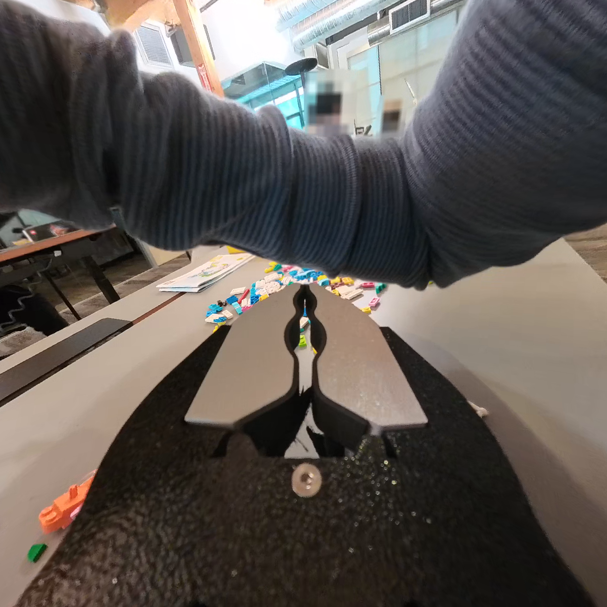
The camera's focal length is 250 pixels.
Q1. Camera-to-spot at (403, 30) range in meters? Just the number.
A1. 4.874

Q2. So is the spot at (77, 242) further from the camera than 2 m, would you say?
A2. no

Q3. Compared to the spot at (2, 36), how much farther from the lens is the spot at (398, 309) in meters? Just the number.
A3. 0.221

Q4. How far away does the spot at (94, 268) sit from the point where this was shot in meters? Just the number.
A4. 1.700

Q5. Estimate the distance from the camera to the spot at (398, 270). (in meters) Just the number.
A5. 0.157

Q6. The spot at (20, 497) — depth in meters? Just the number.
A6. 0.187

